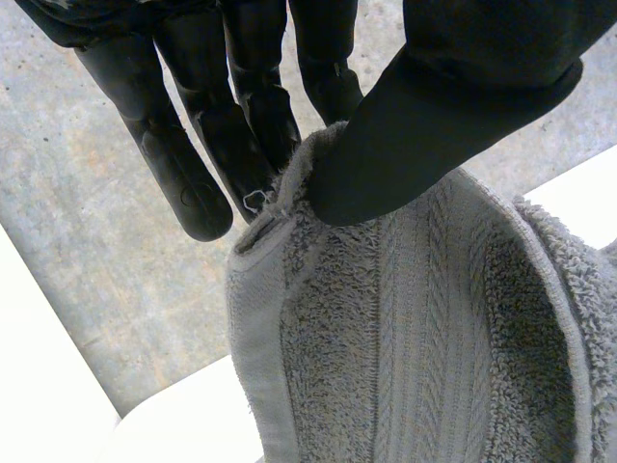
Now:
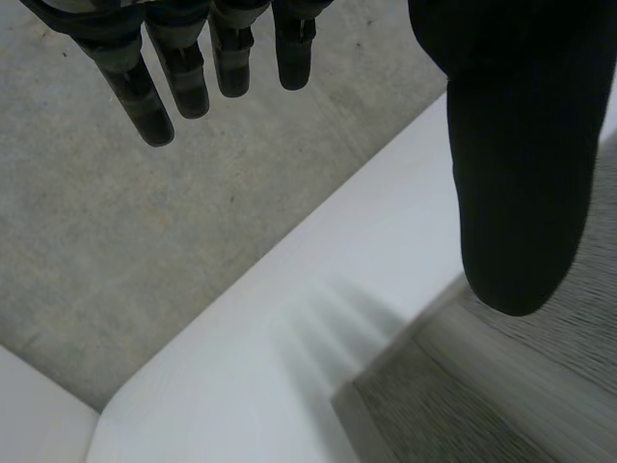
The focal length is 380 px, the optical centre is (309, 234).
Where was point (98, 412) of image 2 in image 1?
[121, 417]
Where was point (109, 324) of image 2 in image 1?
[151, 345]
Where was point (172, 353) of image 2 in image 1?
[192, 384]
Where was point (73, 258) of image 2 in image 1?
[143, 286]
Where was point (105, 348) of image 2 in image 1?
[142, 364]
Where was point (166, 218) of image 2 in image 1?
[219, 273]
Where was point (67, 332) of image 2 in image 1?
[119, 342]
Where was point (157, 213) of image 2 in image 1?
[214, 267]
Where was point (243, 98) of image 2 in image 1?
hidden
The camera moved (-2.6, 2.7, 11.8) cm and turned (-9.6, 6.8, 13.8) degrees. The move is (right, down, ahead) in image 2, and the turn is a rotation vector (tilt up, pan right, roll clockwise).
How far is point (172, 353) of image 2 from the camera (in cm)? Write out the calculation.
In image 1: (192, 384)
Lens distortion: small
With the camera's turn undone = (192, 384) rotated by (9.6, -6.8, -13.8) degrees = (181, 347)
Shift in x = 181 - 172 = 9 px, too small to triangulate
Depth by eye ~ 53.6 cm
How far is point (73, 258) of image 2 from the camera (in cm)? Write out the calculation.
In image 1: (143, 286)
Lens distortion: small
With the camera's turn undone = (143, 286) rotated by (9.6, -6.8, -13.8) degrees = (101, 269)
Shift in x = 101 - 73 = 28 px
Pixels from centre = 101 - 309 = -208 px
Depth = (focal length * move right - pixels from centre * move ahead) / shift = (380 * (-2.6) - (-208) * 11.8) / 28 = (-988 - (-2454.4)) / 28 = 1466.4 / 28 = 52.4 cm
